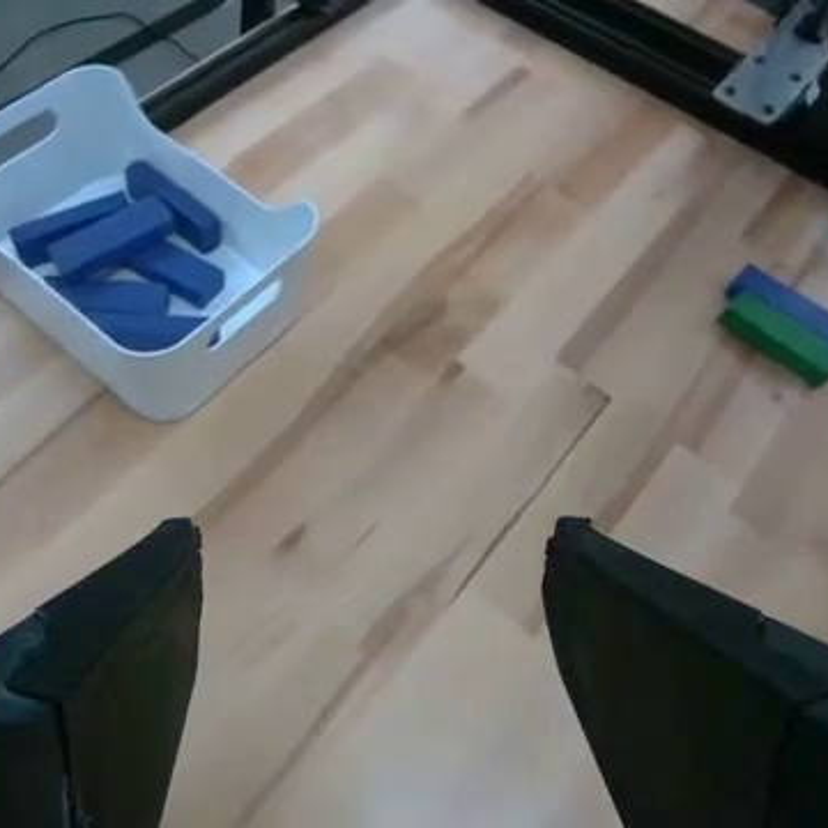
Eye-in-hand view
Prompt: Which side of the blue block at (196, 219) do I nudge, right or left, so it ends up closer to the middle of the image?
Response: Left.

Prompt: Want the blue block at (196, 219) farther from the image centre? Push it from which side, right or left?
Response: Right.

